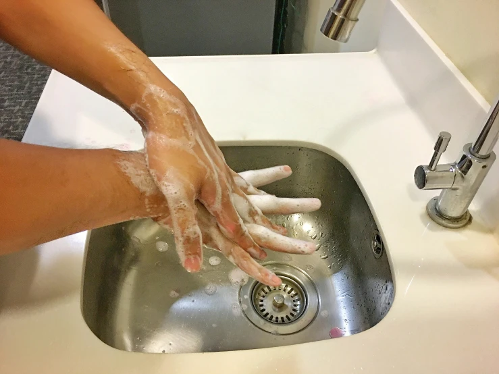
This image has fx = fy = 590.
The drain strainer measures 110 millimetres across.
